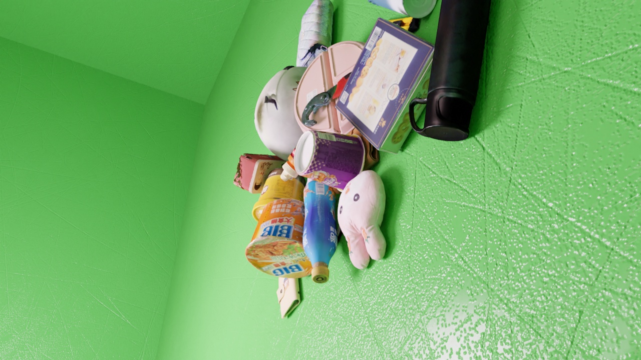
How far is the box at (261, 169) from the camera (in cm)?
116.0
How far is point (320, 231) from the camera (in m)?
0.828
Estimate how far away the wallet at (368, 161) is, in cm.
88.3
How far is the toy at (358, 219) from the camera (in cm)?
76.4
